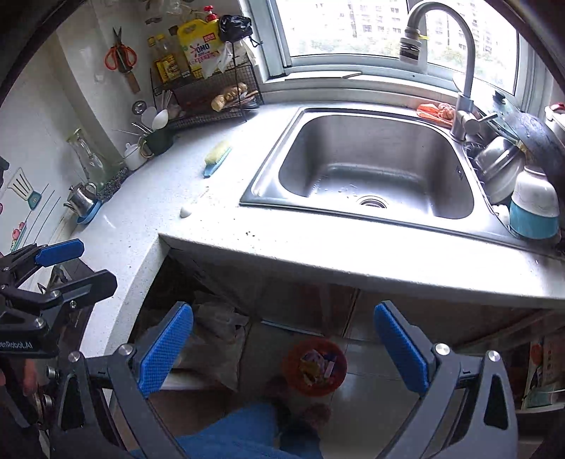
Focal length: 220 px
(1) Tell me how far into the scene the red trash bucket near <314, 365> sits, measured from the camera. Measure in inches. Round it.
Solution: About 30 in
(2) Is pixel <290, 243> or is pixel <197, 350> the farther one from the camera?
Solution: Pixel <197, 350>
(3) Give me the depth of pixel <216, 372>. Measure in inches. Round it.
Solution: About 29 in
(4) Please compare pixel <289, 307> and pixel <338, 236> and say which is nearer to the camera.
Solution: Pixel <338, 236>
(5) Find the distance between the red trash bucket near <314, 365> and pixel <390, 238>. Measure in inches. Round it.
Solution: About 28 in
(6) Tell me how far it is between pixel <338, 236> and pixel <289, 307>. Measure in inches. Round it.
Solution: About 15 in
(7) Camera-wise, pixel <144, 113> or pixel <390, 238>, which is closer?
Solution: Pixel <390, 238>
